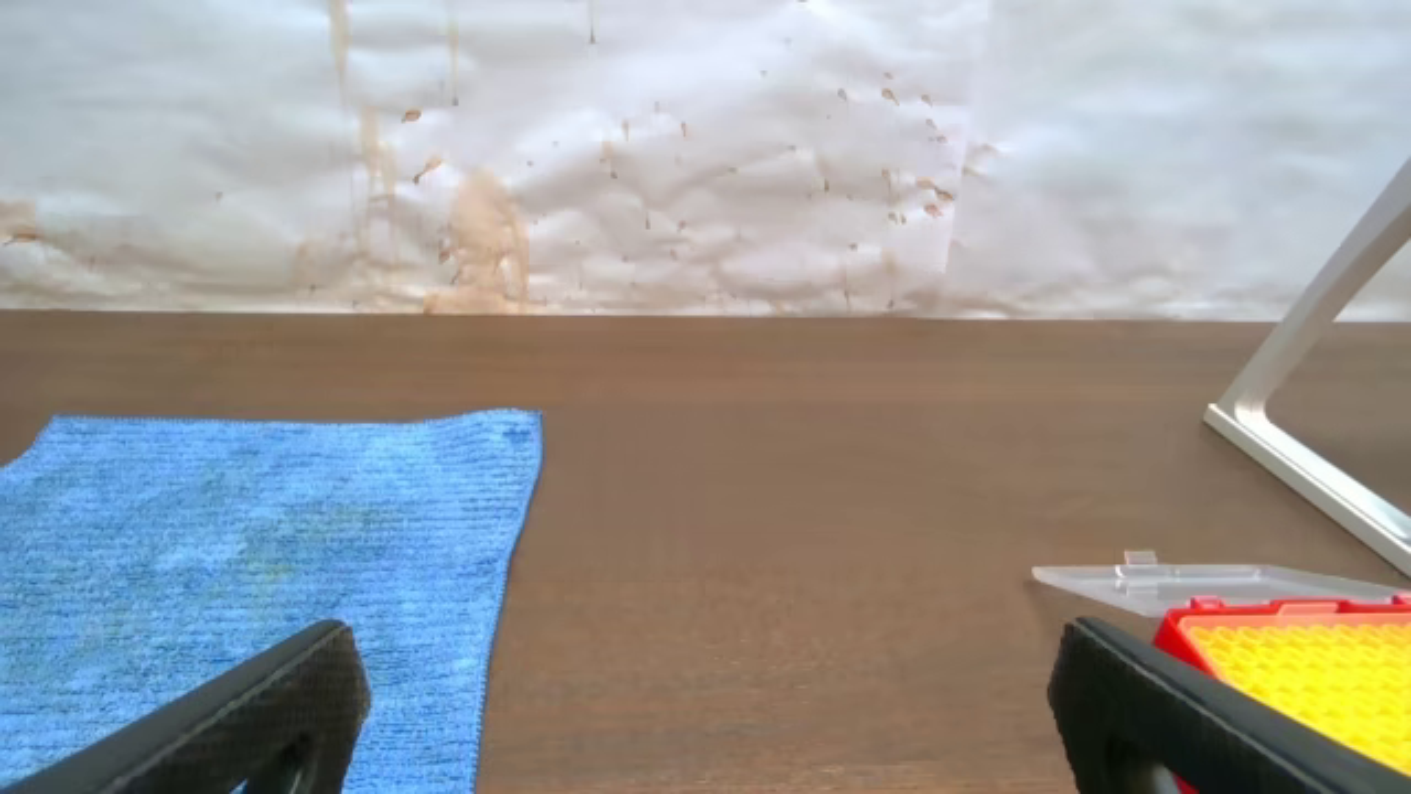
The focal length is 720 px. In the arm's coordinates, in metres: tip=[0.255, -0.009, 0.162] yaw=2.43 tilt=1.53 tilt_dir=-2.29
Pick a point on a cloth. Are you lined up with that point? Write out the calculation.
Cloth: at (221, 576)
Going straight down, the gripper lands: below the image
Offset right in the image ≈ -0.222 m
Offset up in the image ≈ 0.169 m
Image right, in the arm's axes = (cos(yaw), sin(yaw)) = (cos(2.43), sin(2.43)) = (-0.757, 0.653)
Image up, in the arm's axes = (-sin(yaw), cos(yaw)) = (-0.653, -0.757)
Move = offset right × image right + offset up × image up = -0.222 × (-0.757, 0.653) + 0.169 × (-0.653, -0.757) = (0.058, -0.273) m
Target = tip + move = (0.255, -0.009) + (0.058, -0.273) = (0.313, -0.282) m
Distance to move = √(0.058² + (-0.273)²) = 0.279 m
Lined up (within 0.02 m)? 0.279 ≥ 0.02, so no
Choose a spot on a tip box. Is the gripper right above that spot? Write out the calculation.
Tip box: at (1301, 660)
Going straight down, the gripper lands: below the image
Offset right in the image ≈ 0.215 m
Offset up in the image ≈ 0.121 m
Image right, in the arm's axes = (cos(yaw), sin(yaw)) = (cos(2.43), sin(2.43)) = (-0.757, 0.653)
Image up, in the arm's axes = (-sin(yaw), cos(yaw)) = (-0.653, -0.757)
Move = offset right × image right + offset up × image up = 0.215 × (-0.757, 0.653) + 0.121 × (-0.653, -0.757) = (-0.242, 0.049) m
Target = tip + move = (0.255, -0.009) + (-0.242, 0.049) = (0.013, 0.040) m
Distance to move = √((-0.242)² + 0.049²) = 0.247 m
Lined up (within 0.02 m)? 0.247 ≥ 0.02, so no
